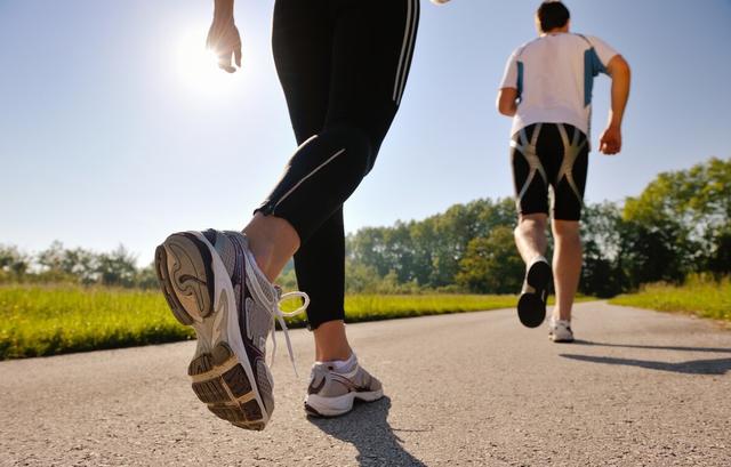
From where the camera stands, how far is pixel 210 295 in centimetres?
91

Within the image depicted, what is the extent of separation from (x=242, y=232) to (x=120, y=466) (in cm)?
58

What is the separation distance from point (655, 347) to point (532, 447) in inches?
90.8

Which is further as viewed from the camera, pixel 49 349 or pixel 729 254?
pixel 729 254

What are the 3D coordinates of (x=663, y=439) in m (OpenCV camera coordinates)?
(0.73, 0.50, 1.15)

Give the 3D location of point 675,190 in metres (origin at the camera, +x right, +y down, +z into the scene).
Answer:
(33.21, -4.65, 50.28)

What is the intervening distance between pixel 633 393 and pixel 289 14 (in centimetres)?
178

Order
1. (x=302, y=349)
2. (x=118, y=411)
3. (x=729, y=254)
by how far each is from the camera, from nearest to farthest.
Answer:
(x=118, y=411) < (x=302, y=349) < (x=729, y=254)

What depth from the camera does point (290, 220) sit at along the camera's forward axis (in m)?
1.03

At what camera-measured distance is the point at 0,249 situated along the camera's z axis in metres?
41.3

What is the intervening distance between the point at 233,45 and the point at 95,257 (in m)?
77.4

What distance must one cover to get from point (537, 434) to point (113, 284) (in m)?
12.2

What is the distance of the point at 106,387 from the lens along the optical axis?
6.37 feet

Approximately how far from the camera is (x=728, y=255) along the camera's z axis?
153ft

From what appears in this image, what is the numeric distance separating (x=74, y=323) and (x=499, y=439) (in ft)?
13.6

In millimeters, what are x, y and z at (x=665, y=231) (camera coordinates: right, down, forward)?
(35958, -274, 56312)

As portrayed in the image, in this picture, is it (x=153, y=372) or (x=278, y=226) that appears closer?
(x=278, y=226)

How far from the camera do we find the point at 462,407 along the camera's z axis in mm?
1521

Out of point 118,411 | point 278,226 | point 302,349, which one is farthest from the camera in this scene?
point 302,349

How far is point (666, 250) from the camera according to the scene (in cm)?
5662

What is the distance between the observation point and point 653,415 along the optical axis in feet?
4.50

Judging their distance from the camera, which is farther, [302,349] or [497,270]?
[497,270]

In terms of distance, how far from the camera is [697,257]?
52.7 m
